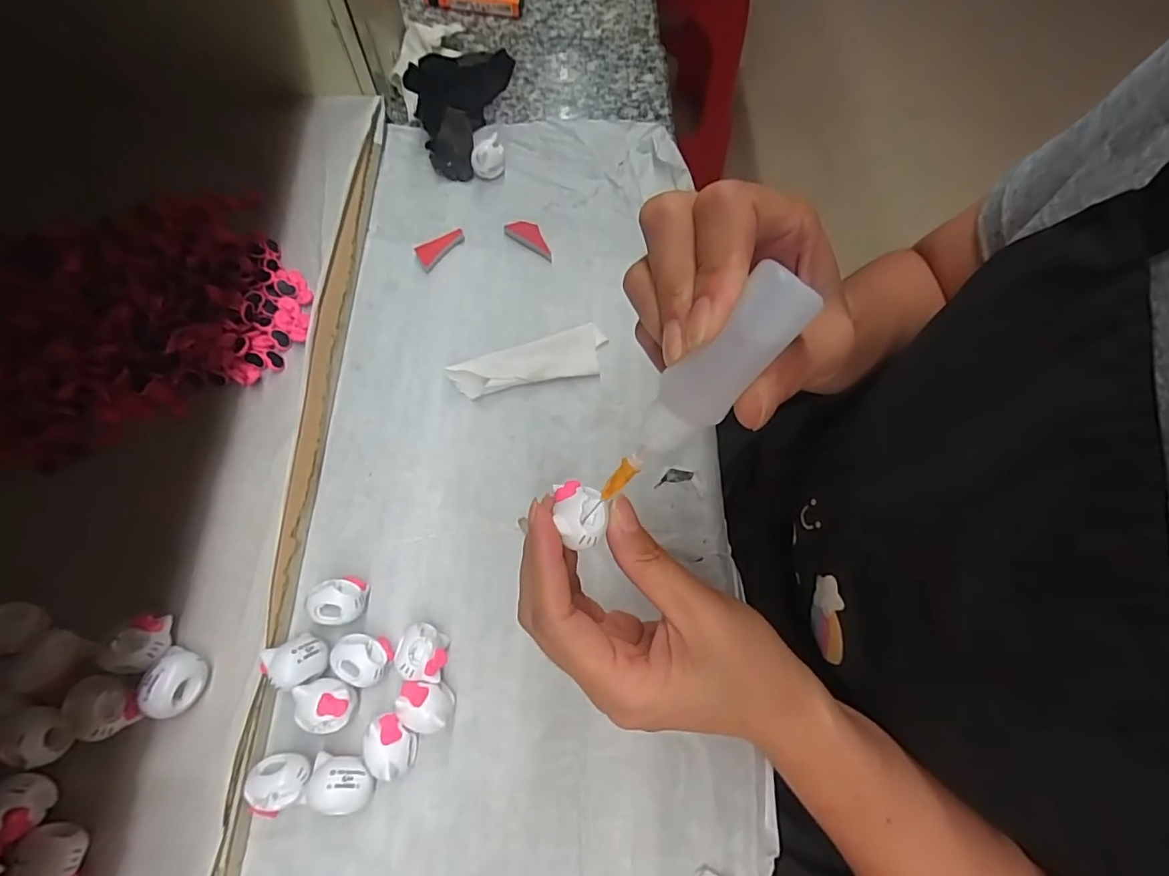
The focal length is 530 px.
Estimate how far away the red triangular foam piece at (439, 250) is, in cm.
33.7
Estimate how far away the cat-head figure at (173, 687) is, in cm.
22.3
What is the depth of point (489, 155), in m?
0.349
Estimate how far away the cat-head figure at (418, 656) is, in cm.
24.6
